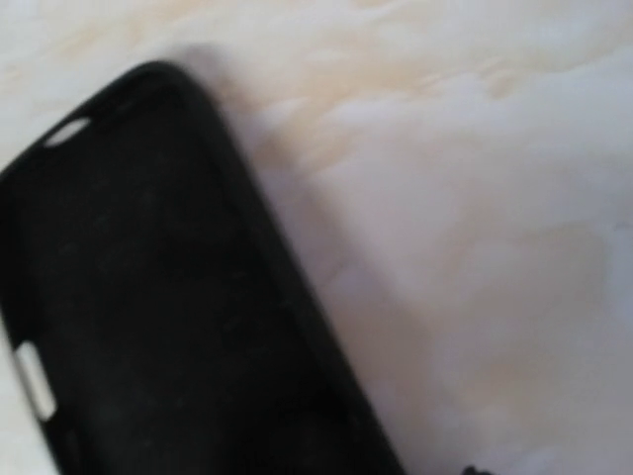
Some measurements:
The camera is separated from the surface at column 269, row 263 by 4.2 inches.
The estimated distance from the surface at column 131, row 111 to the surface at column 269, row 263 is 2.1 inches.
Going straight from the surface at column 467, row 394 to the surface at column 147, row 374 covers 2.8 inches.
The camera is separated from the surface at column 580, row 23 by 3.8 inches.
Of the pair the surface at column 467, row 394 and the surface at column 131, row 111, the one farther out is the surface at column 131, row 111.
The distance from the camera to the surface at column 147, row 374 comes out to 4.4 inches.
